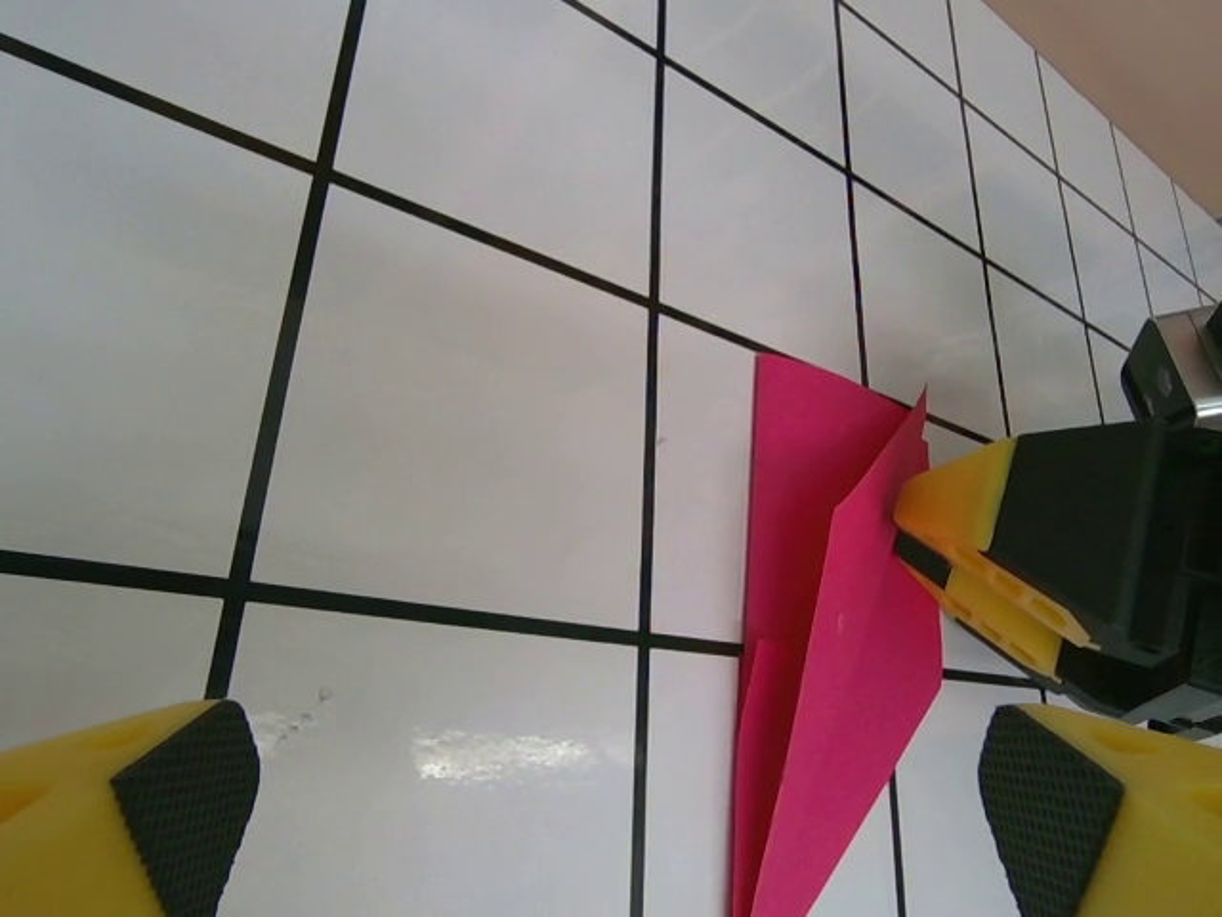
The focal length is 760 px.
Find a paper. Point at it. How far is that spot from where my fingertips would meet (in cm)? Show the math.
Where the fingertips would meet: pixel (618, 738), depth ~ 9.4 cm
Paper: pixel (842, 654), depth ~ 22.6 cm
Forward = object depth - fingertip depth = 22.6 - 9.4 = 13.2 cm
Right of the fingertips ~ 6.9 cm
Down from the fingertips ~ 2.3 cm
Straight-line distance = sqrt(forward**2 + right**2 + down**2) = sqrt(13.2**2 + 6.9**2 + 2.3**2) = 15.1 cm
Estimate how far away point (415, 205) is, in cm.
19.2
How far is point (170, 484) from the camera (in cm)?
14.6
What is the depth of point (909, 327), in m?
0.312
